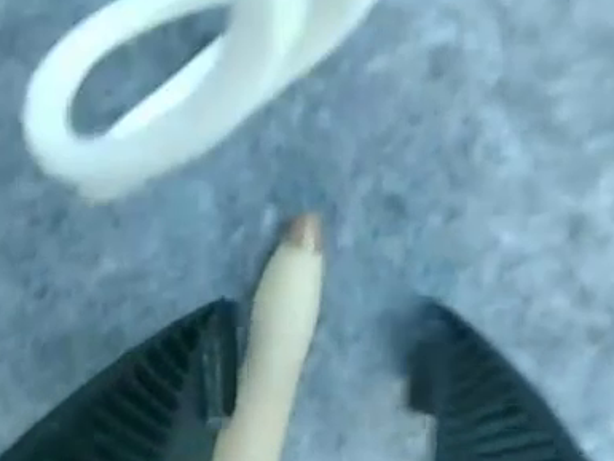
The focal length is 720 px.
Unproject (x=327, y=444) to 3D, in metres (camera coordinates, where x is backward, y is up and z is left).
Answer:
(-0.133, -0.038, -0.004)

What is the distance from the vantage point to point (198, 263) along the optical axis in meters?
0.129

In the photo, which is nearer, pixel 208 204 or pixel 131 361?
pixel 131 361

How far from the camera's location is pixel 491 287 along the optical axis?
0.125m

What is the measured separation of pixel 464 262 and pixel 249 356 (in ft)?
0.135

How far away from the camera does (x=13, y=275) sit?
13.2 centimetres

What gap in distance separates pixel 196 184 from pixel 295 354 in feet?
0.113

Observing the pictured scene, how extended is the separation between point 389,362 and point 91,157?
0.207 ft

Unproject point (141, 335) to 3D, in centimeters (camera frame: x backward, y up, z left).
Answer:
(-13.2, -1.9, 3.0)

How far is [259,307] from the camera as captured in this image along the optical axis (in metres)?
0.127

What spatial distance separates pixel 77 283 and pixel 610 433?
9.7cm

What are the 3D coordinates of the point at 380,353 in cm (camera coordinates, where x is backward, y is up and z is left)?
(-12.9, -2.1, -1.3)

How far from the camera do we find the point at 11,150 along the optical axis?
0.127m

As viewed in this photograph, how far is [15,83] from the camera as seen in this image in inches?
4.92

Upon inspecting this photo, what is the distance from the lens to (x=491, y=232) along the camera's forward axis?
4.86 inches

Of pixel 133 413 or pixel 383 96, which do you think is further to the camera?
pixel 383 96

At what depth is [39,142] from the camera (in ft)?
0.411

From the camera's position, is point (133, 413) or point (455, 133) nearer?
point (133, 413)

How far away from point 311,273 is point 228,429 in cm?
3.1

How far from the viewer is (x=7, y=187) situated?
5.07 inches
